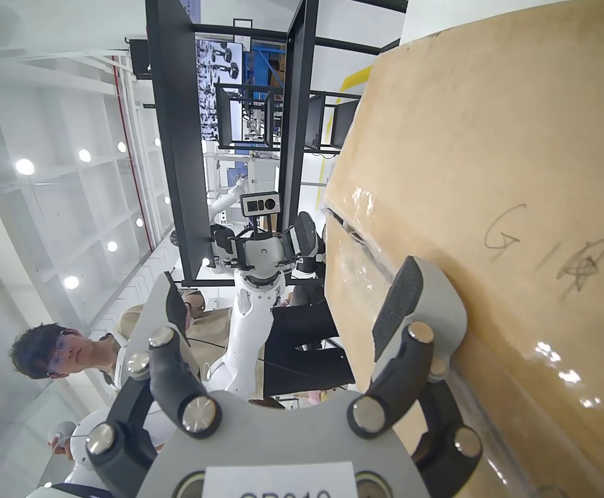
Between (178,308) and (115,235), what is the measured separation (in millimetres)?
5494

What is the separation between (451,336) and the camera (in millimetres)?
73

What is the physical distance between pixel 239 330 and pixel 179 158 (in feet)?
1.516

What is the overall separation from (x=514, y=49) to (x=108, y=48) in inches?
153.23

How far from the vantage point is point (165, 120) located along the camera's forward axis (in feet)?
1.696

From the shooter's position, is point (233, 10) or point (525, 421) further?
point (233, 10)

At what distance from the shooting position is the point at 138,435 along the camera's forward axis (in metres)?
0.064

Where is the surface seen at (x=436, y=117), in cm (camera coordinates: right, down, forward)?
(6.7, -6.2, 10.2)

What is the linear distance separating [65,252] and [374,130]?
489.3cm

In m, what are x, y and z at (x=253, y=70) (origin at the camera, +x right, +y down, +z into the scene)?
(-0.450, -1.928, 2.371)

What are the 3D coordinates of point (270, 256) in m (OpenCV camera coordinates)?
(-0.035, 0.012, 0.327)

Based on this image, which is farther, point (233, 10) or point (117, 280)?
point (117, 280)

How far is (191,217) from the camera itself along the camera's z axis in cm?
69.1

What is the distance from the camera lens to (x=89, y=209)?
381.0cm

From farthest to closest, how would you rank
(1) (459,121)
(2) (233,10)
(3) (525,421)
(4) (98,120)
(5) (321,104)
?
(4) (98,120)
(2) (233,10)
(5) (321,104)
(1) (459,121)
(3) (525,421)

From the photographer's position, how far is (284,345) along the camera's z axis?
0.804m

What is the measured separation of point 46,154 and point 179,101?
13.316 feet

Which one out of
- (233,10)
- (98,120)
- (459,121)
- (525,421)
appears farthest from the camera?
(98,120)

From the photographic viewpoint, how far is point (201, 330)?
78.6 cm

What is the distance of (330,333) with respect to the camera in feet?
2.746

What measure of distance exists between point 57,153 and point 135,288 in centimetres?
250.3

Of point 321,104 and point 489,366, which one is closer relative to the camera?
point 489,366

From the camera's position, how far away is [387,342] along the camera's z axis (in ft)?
0.251
